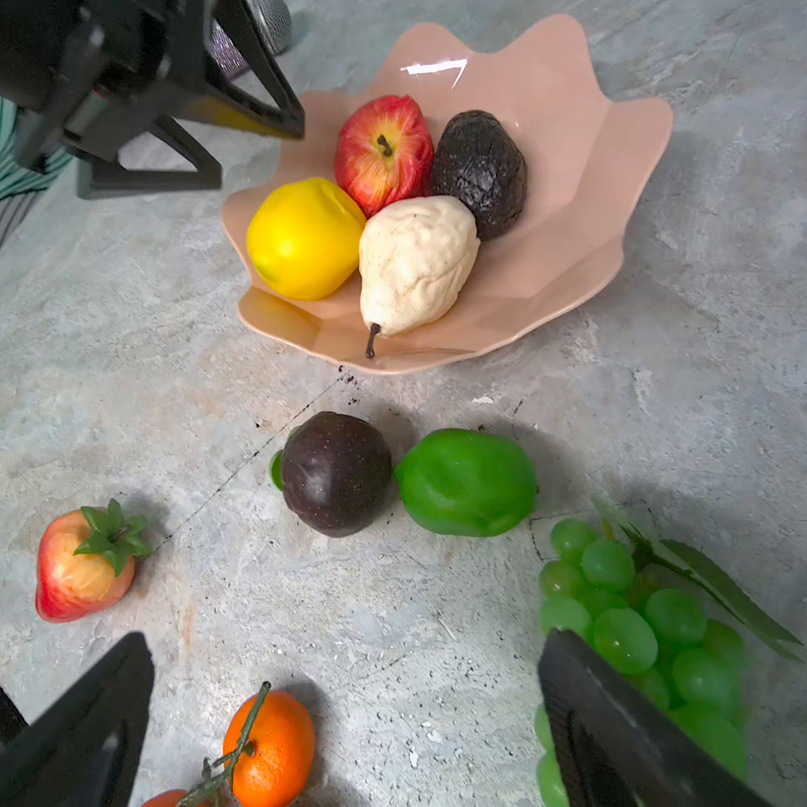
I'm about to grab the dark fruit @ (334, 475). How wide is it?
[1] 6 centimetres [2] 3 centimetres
[1] 6 centimetres
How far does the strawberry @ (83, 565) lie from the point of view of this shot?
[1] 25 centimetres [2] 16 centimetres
[1] 25 centimetres
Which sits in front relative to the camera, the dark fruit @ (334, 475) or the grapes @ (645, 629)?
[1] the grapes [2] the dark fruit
[1] the grapes
